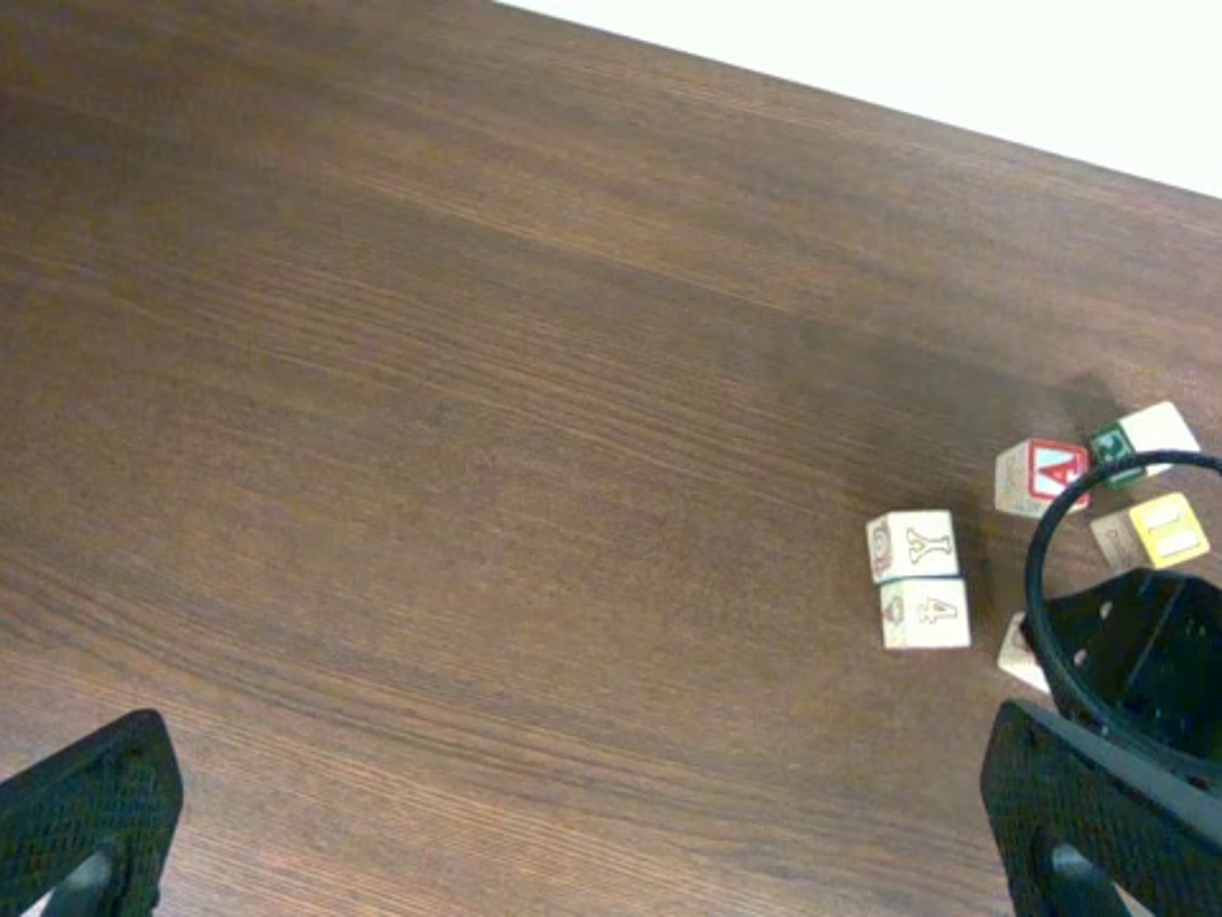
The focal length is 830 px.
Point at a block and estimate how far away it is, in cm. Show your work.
Location: (910, 546)
Edge pixels: (868, 549), (952, 540)
Size in the image = √((952 - 868)² + (549 - 540)²) = 84 px
Actual size ≈ 3.8 cm
Depth = focal length · actual size / size in the image = 830 · 3.8 / 84 = 37.5 cm
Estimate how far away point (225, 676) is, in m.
0.386
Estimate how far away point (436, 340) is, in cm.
43.6
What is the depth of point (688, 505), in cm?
41.7
